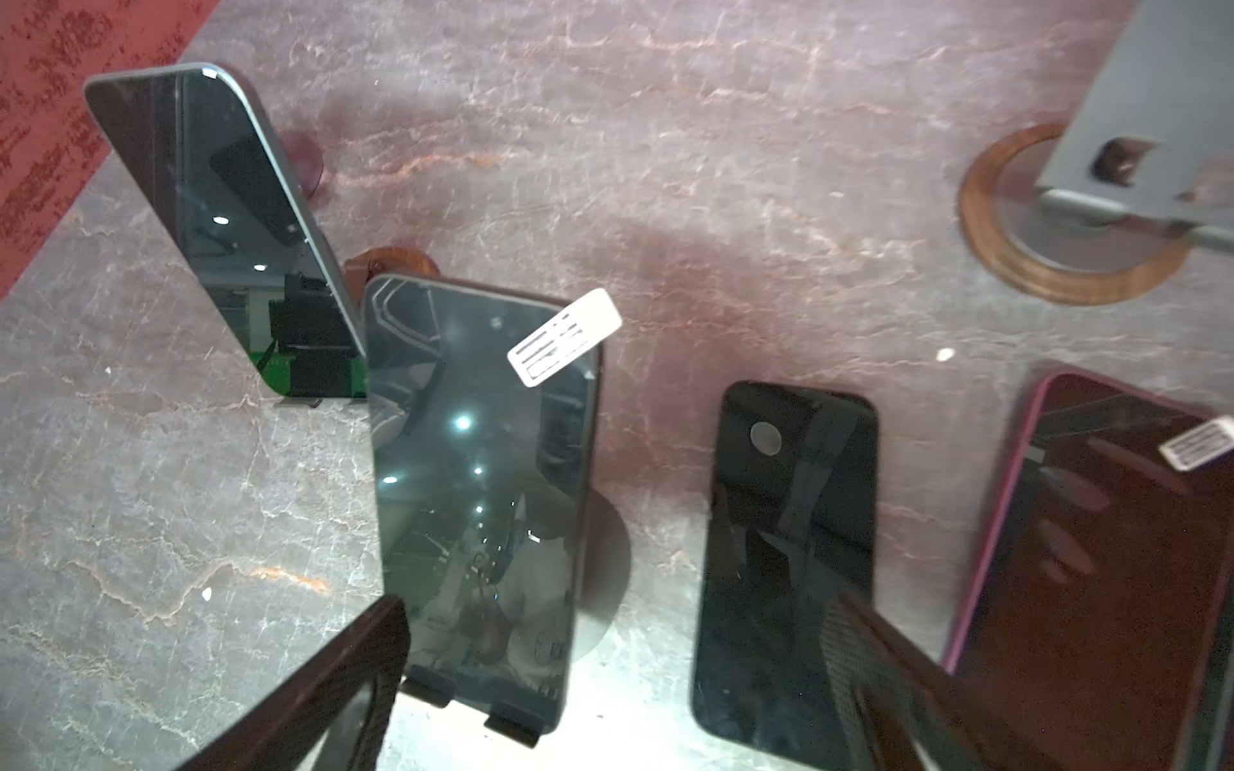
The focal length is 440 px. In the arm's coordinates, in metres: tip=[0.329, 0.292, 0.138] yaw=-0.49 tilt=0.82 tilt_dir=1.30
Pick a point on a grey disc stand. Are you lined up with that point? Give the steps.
Grey disc stand: pixel (611, 554)
Going straight down, the gripper lands at: (664, 570)
Offset right in the picture ~ -0.025 m
Offset up in the picture ~ 0.007 m
Picture right, in the arm's axes = (cos(yaw), sin(yaw)) = (cos(-0.49), sin(-0.49)) = (0.882, -0.471)
Picture up, in the arm's axes = (-sin(yaw), cos(yaw)) = (0.471, 0.882)
Move = offset right * picture right + offset up * picture up = -0.025 * (0.882, -0.471) + 0.007 * (0.471, 0.882) = (-0.019, 0.018) m
Target = tip + move = (0.329, 0.292) + (-0.019, 0.018) = (0.310, 0.310) m
Distance to move = sqrt((-0.019)**2 + 0.018**2) = 0.026 m
Lined up (within 0.02 m)? 0.026 >= 0.02, so no
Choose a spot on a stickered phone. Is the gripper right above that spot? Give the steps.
Stickered phone: pixel (481, 493)
Going straight down, the gripper lands at: (664, 570)
Offset right in the picture ~ -0.042 m
Offset up in the picture ~ 0.028 m
Picture right, in the arm's axes = (cos(yaw), sin(yaw)) = (cos(-0.49), sin(-0.49)) = (0.882, -0.471)
Picture up, in the arm's axes = (-sin(yaw), cos(yaw)) = (0.471, 0.882)
Move = offset right * picture right + offset up * picture up = -0.042 * (0.882, -0.471) + 0.028 * (0.471, 0.882) = (-0.024, 0.044) m
Target = tip + move = (0.329, 0.292) + (-0.024, 0.044) = (0.305, 0.336) m
Distance to move = sqrt((-0.024)**2 + 0.044**2) = 0.050 m
Lined up (within 0.02 m)? 0.050 >= 0.02, so no
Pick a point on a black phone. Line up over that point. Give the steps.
Black phone: pixel (788, 561)
Going straight down, the gripper lands at: (664, 570)
Offset right in the picture ~ 0.057 m
Offset up in the picture ~ 0.004 m
Picture right, in the arm's axes = (cos(yaw), sin(yaw)) = (cos(-0.49), sin(-0.49)) = (0.882, -0.471)
Picture up, in the arm's axes = (-sin(yaw), cos(yaw)) = (0.471, 0.882)
Move = offset right * picture right + offset up * picture up = 0.057 * (0.882, -0.471) + 0.004 * (0.471, 0.882) = (0.052, -0.023) m
Target = tip + move = (0.329, 0.292) + (0.052, -0.023) = (0.381, 0.269) m
Distance to move = sqrt(0.052**2 + (-0.023)**2) = 0.057 m
Lined up to begin with (within 0.02 m)? 0.057 >= 0.02, so no
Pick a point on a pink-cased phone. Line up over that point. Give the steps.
Pink-cased phone: pixel (1101, 567)
Going straight down, the gripper lands at: (664, 570)
Offset right in the picture ~ 0.173 m
Offset up in the picture ~ 0.003 m
Picture right, in the arm's axes = (cos(yaw), sin(yaw)) = (cos(-0.49), sin(-0.49)) = (0.882, -0.471)
Picture up, in the arm's axes = (-sin(yaw), cos(yaw)) = (0.471, 0.882)
Move = offset right * picture right + offset up * picture up = 0.173 * (0.882, -0.471) + 0.003 * (0.471, 0.882) = (0.154, -0.079) m
Target = tip + move = (0.329, 0.292) + (0.154, -0.079) = (0.483, 0.213) m
Distance to move = sqrt(0.154**2 + (-0.079)**2) = 0.173 m
Lined up to begin with (within 0.02 m)? 0.173 >= 0.02, so no
